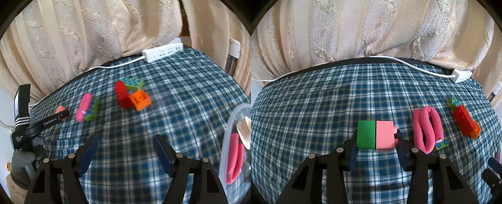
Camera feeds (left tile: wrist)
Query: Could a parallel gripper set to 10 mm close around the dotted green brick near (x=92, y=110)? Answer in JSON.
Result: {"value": false}
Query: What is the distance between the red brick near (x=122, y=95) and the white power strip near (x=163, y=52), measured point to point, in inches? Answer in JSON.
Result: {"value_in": 9.8}
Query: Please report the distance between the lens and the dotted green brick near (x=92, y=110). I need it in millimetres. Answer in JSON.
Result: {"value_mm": 217}
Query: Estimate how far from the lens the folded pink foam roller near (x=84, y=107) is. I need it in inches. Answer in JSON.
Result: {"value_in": 8.5}
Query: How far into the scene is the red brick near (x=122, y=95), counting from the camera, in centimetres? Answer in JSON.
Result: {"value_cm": 18.9}
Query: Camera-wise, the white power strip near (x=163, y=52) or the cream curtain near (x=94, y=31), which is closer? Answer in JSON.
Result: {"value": "cream curtain"}
